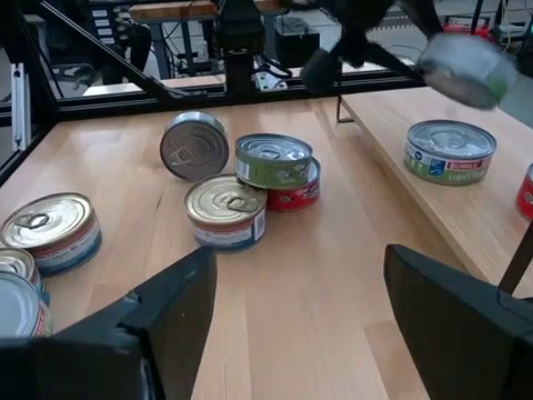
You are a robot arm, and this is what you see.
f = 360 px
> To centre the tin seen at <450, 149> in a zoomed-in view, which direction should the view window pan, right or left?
Right.
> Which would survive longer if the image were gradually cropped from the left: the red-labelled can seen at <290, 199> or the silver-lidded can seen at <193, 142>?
The red-labelled can.
